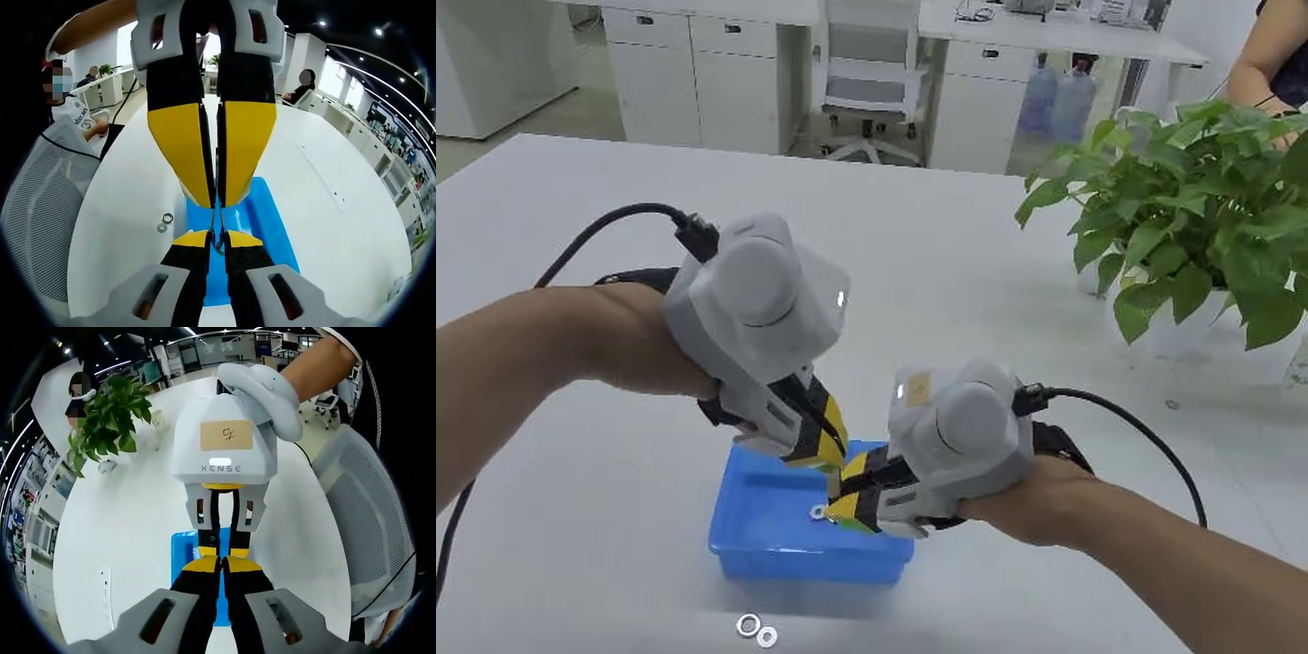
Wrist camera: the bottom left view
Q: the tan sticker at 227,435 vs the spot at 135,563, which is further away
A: The spot at 135,563
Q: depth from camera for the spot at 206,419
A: 7 centimetres
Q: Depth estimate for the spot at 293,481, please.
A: 32 centimetres
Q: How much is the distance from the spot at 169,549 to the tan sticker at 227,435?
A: 29 centimetres
